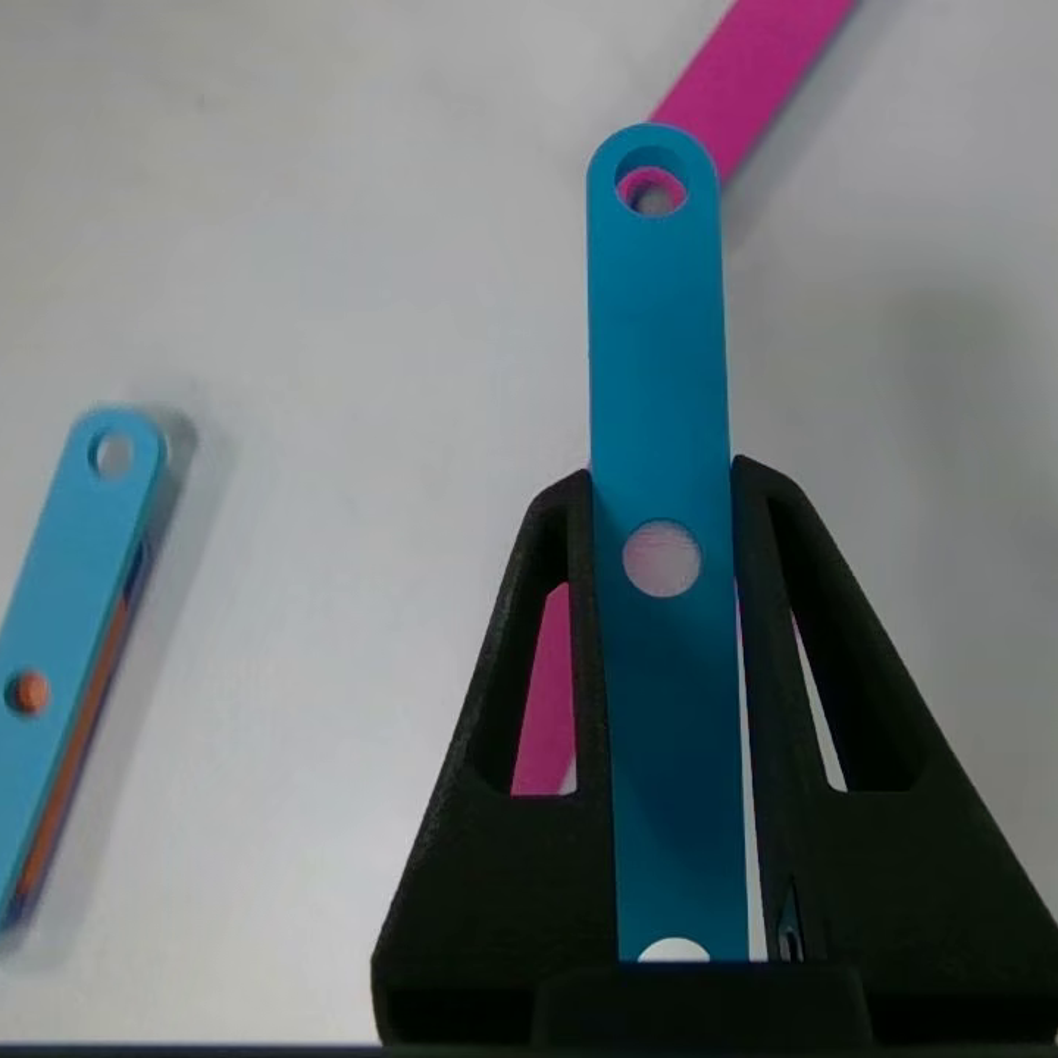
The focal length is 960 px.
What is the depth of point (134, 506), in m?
0.19
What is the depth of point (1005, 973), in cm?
6.9
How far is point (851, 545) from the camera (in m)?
0.19
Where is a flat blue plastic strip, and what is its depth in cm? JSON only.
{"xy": [659, 443], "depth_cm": 12.3}
